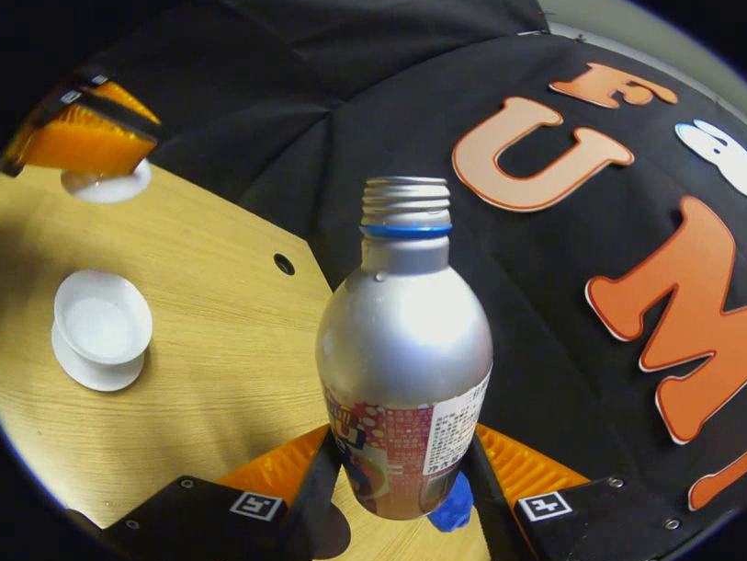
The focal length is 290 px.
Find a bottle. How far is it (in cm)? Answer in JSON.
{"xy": [404, 340], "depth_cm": 7.5}
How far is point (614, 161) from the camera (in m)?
0.344
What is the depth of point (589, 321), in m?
0.354
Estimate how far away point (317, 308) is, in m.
0.508
